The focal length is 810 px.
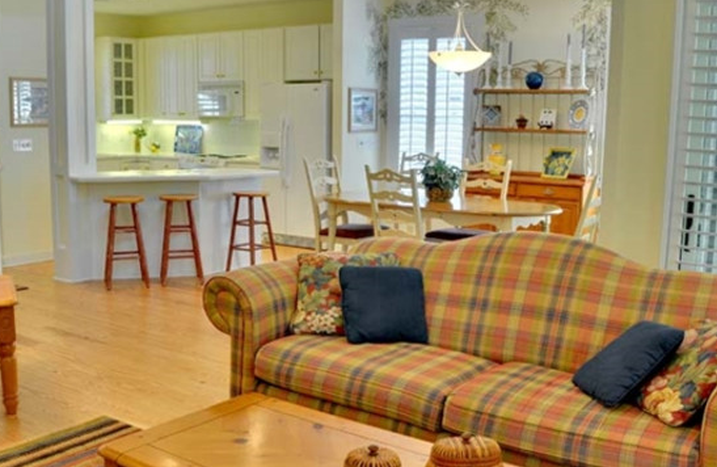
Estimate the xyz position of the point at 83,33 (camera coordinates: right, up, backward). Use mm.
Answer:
(-2191, 1591, -6375)

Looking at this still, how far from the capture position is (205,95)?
9.27 metres

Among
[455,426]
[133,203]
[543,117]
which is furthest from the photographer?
[543,117]

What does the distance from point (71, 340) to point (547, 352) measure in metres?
3.08

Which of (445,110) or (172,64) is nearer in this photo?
(445,110)

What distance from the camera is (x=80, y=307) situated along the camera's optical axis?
575 centimetres

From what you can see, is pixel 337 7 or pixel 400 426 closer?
pixel 400 426

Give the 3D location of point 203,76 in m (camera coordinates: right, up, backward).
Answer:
(-1.78, 1.80, -9.26)

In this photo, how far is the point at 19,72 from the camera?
7225 mm

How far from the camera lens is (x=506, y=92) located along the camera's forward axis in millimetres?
7666

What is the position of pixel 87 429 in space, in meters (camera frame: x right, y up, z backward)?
(-1.20, -0.87, -3.55)

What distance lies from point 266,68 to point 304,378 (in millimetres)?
6106

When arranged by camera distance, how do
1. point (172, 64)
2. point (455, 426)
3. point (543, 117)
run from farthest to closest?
point (172, 64) > point (543, 117) > point (455, 426)

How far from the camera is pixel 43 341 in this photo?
16.1 feet

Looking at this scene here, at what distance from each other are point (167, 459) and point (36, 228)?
19.4 feet

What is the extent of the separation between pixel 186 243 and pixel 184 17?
13.2 feet

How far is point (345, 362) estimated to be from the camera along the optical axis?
3109 mm

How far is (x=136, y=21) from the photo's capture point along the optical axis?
33.5ft

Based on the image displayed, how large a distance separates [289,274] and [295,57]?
17.5ft

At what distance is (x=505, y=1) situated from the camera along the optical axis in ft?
25.1

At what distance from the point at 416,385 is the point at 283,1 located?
6714 mm

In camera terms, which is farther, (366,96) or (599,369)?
(366,96)

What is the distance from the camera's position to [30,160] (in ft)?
24.5
